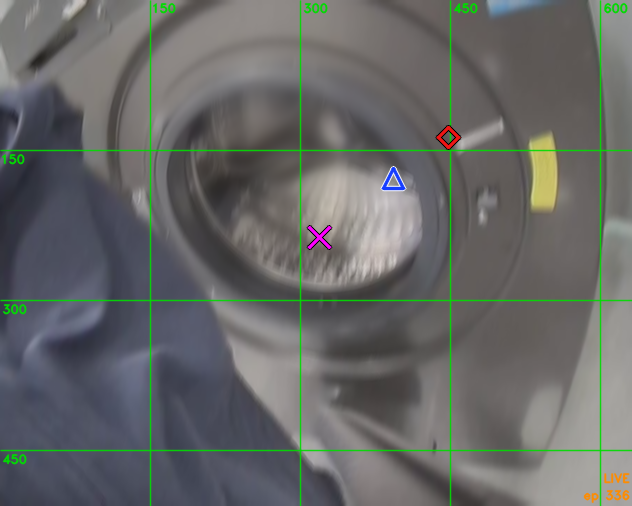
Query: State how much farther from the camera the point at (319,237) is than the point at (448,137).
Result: 37.8 centimetres
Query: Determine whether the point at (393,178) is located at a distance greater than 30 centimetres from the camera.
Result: Yes
